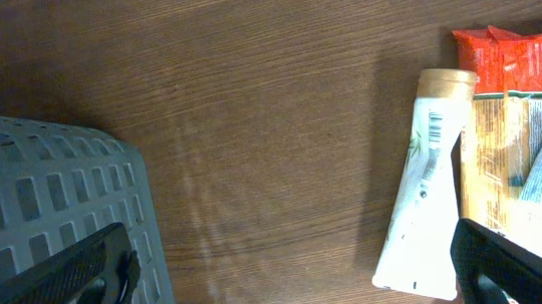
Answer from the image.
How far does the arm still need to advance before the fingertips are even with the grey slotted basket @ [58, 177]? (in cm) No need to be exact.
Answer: That'd be 11 centimeters.
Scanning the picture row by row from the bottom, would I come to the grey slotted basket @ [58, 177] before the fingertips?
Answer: No.
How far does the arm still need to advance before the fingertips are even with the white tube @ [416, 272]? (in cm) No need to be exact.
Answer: That'd be 14 centimeters.
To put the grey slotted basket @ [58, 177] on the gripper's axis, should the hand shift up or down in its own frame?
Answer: Go down.
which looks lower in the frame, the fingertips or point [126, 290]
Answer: Point [126, 290] is lower in the frame.
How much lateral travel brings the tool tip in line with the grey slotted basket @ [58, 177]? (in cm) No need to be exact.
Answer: 16 centimeters to the left, roughly.
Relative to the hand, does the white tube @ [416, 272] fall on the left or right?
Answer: Right, I think.
